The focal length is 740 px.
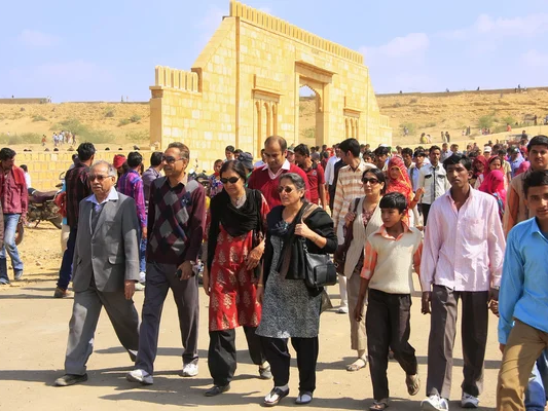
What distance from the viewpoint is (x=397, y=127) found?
2663 inches

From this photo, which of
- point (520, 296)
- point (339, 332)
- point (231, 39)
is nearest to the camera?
point (520, 296)

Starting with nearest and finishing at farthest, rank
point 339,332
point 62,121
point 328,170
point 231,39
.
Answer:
point 339,332
point 328,170
point 231,39
point 62,121

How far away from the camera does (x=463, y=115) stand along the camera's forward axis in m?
71.3

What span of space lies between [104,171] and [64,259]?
343 centimetres

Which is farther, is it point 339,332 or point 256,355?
point 339,332

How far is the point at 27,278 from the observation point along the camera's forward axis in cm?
1068

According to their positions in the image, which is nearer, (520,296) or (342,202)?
(520,296)

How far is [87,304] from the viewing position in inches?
229

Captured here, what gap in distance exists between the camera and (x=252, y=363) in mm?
6296

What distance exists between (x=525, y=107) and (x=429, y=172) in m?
64.0

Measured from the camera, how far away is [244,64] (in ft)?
71.3

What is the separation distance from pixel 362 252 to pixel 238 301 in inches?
46.3

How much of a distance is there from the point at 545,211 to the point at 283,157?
2.88 m

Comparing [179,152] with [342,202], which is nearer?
[179,152]

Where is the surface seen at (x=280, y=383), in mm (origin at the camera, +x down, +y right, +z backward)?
(1243, 43, -5188)

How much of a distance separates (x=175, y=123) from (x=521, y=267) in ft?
51.4

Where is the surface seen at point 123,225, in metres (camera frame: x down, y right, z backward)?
(0.16, -1.17, -5.81)

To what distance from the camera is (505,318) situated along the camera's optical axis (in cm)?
408

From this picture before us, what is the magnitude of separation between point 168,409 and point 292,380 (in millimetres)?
1096

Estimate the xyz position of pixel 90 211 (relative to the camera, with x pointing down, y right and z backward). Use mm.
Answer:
(44, -1435, -5829)

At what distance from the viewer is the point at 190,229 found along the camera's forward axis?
5.82m

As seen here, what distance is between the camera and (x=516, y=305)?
4.05 metres
